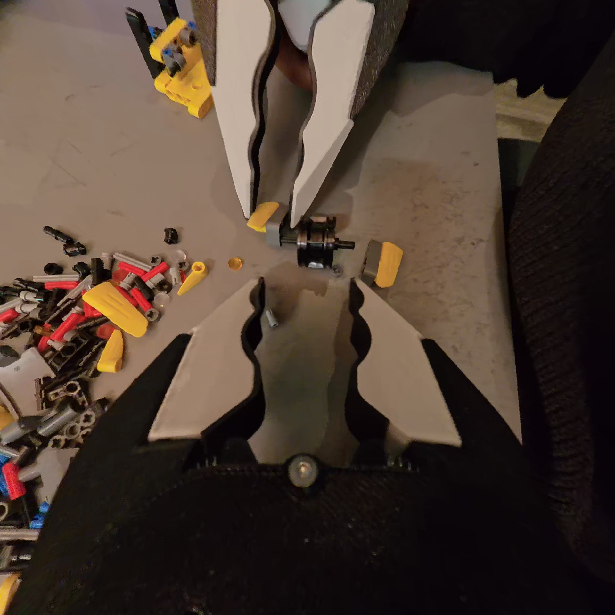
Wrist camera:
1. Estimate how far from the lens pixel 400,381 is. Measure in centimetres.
7.6 centimetres
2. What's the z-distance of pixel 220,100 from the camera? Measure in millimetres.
130 millimetres
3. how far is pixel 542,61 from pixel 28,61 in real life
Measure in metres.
0.411 metres
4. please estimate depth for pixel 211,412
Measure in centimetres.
6.7 centimetres
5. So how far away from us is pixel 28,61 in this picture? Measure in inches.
7.5 inches
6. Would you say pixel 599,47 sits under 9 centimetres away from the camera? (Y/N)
N
